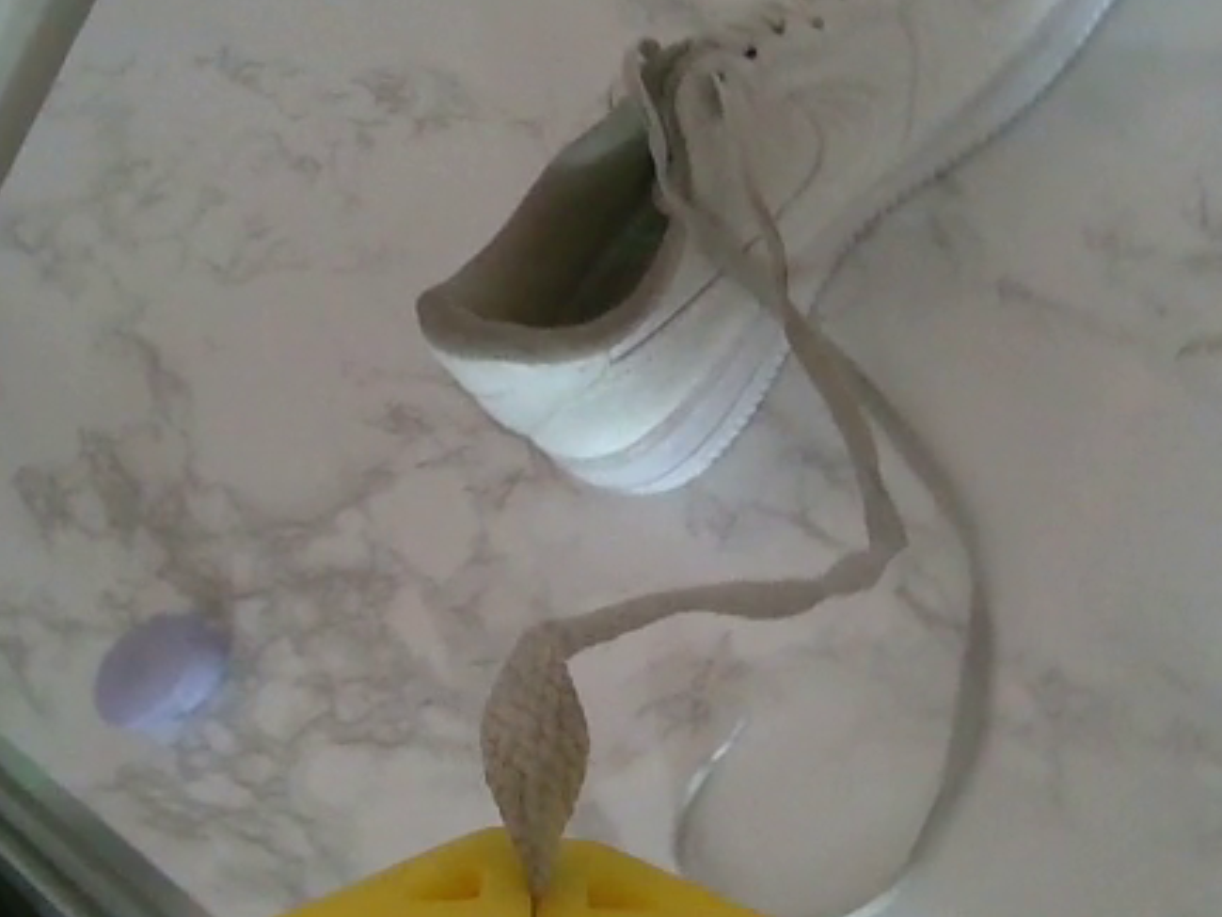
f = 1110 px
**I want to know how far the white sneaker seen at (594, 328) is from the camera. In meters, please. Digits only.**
0.323

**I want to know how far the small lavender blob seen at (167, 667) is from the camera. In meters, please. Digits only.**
0.463

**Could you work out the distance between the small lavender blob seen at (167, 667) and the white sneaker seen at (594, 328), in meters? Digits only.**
0.253

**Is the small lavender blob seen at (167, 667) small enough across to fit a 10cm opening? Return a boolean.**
True

